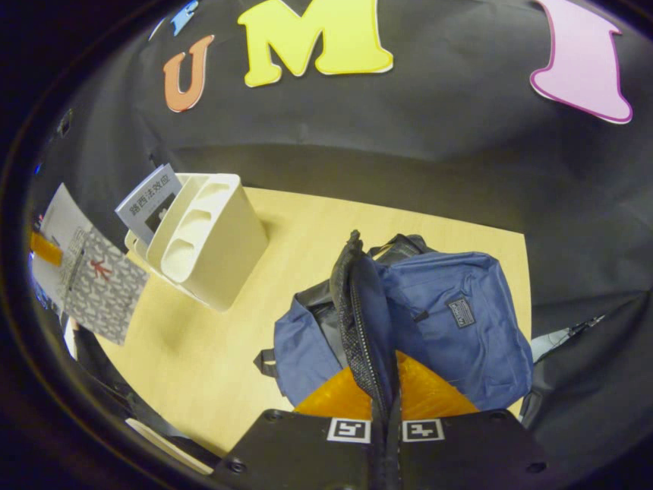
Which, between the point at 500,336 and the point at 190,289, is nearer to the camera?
the point at 500,336

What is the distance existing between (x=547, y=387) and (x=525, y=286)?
49.0 cm

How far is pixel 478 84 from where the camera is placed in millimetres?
246

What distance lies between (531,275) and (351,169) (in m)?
0.51

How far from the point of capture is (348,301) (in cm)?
12.0

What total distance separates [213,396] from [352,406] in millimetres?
462

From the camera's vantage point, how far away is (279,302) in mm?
471

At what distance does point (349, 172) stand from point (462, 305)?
1.265ft

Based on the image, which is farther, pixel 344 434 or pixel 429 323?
pixel 429 323

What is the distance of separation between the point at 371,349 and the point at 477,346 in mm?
288

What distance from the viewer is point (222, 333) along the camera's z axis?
458mm

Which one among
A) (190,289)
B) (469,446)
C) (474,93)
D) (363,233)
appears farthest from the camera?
(363,233)

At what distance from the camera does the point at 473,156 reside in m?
0.35

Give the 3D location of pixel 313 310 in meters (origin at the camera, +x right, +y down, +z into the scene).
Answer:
(-0.022, 0.114, 0.379)

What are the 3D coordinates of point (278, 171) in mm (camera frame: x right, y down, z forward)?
(-137, -225, 646)

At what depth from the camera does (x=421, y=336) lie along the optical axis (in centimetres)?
31.7

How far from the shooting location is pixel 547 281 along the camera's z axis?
16.32 inches

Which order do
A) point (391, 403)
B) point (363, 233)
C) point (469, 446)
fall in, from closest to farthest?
point (469, 446)
point (391, 403)
point (363, 233)

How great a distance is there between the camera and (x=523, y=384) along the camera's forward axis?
21.9 cm

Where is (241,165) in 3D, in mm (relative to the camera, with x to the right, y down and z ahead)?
(-268, -271, 697)

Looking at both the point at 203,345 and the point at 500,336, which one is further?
the point at 203,345

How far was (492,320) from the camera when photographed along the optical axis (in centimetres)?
29.0

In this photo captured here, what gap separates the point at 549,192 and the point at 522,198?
0.193ft
